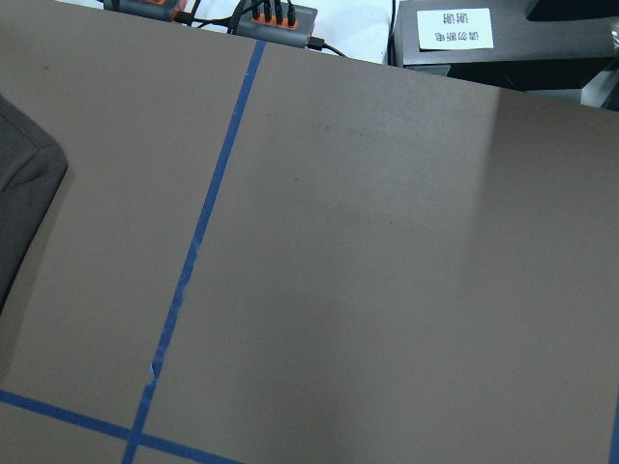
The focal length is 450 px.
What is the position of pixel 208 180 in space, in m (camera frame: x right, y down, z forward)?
(-0.100, -0.049, 0.439)

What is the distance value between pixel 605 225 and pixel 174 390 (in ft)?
1.380

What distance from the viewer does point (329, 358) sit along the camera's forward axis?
40.0 cm

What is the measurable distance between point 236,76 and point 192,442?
351 millimetres

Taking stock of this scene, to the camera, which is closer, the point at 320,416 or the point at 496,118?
the point at 320,416

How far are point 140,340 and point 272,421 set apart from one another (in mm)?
141

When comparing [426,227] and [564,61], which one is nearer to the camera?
[426,227]

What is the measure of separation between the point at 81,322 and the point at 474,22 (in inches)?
20.12

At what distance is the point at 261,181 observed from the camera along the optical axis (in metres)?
0.436

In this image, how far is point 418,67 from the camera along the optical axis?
0.491 m

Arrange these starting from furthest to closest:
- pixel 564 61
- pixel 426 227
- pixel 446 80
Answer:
pixel 564 61, pixel 446 80, pixel 426 227

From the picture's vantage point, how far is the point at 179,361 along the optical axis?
0.406 metres

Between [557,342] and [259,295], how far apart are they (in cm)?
26.8

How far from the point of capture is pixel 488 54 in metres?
0.486

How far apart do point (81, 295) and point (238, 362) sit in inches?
6.43

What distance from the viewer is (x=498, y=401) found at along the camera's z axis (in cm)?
38.6

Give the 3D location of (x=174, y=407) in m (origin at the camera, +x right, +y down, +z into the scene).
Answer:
(-0.121, 0.158, 0.398)

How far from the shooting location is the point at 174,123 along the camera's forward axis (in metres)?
0.453

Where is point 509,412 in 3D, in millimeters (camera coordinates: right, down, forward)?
(171, 156, 384)

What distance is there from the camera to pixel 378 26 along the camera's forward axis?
0.573m

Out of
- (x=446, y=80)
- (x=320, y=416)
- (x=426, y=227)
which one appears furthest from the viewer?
(x=446, y=80)

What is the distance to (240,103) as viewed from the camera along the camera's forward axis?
1.486 ft

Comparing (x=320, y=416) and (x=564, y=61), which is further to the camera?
(x=564, y=61)
